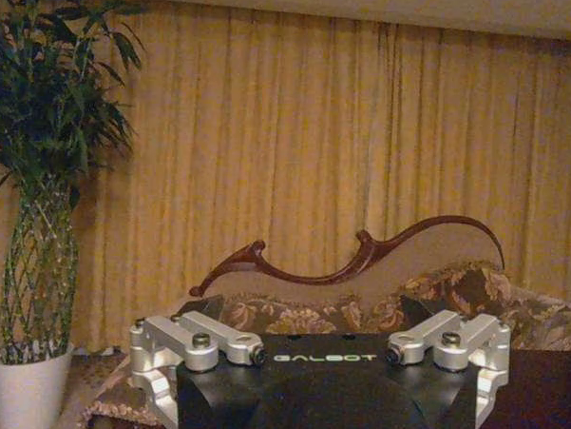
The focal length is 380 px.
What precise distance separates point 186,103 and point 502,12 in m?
2.016

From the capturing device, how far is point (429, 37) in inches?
100.06

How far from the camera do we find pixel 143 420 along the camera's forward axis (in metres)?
0.989

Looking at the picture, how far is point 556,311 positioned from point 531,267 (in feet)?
4.083

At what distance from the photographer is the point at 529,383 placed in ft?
2.179

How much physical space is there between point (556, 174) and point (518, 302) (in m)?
1.435

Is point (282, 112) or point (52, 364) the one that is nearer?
point (52, 364)

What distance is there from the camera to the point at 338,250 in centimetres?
252.4

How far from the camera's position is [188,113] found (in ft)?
7.981

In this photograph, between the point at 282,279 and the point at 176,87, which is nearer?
the point at 282,279

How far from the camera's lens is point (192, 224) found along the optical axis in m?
2.477

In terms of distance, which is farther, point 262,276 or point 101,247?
point 101,247

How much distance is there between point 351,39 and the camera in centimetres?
248.3

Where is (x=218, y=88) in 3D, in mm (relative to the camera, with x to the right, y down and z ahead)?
(-438, -816, 2438)

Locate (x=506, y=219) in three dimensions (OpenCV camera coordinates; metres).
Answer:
(1.575, 0.034, 2.608)

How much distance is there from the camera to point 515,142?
2.593 metres

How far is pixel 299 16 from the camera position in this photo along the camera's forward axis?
247.1 cm

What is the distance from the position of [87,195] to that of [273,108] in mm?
1309

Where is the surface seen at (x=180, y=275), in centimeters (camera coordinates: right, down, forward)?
(-69.2, 40.3, 249.0)

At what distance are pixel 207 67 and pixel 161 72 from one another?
0.299 m

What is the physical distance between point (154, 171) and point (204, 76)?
69.7 centimetres
